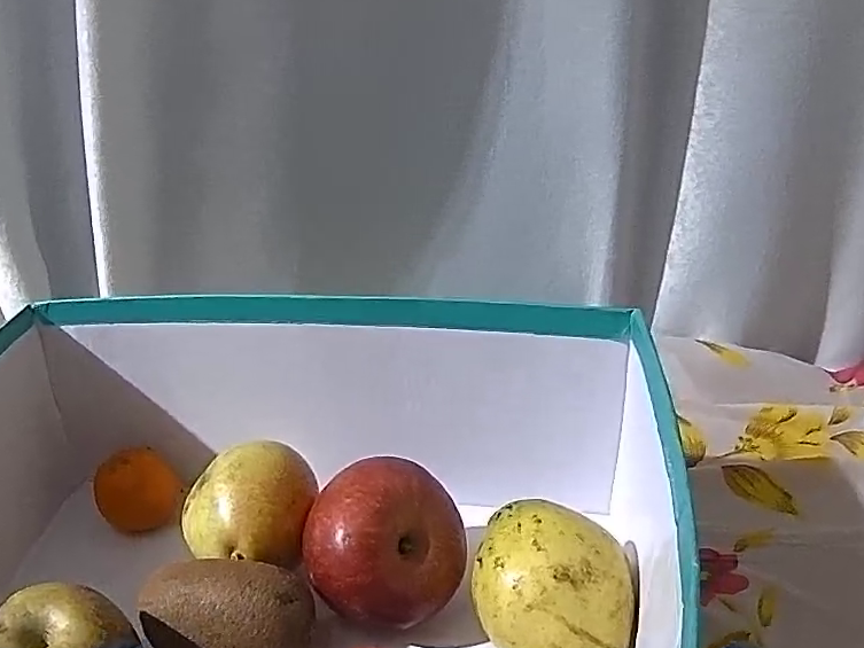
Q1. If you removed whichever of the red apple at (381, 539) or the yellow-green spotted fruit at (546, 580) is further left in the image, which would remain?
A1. The yellow-green spotted fruit.

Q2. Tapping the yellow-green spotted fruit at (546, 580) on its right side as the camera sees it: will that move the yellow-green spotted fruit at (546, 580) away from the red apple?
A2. No.

